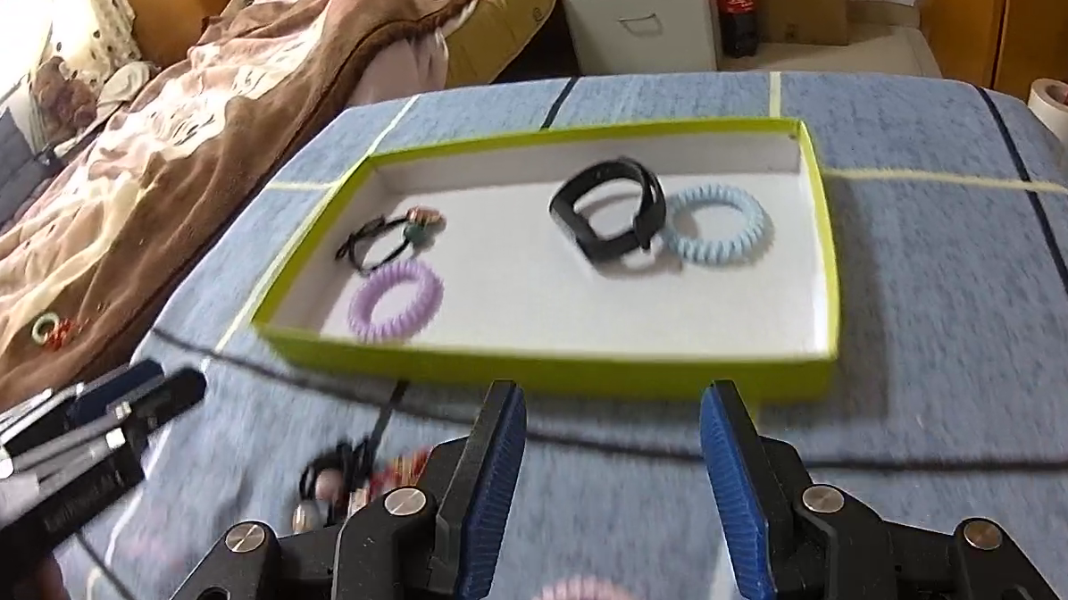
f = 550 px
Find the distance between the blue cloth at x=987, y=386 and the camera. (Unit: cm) Approx. 17.8 cm
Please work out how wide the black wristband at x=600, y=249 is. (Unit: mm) Approx. 52 mm
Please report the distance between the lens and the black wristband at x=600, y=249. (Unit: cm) Approx. 25.6 cm
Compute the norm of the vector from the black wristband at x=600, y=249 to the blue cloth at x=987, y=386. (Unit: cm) Approx. 18.2 cm
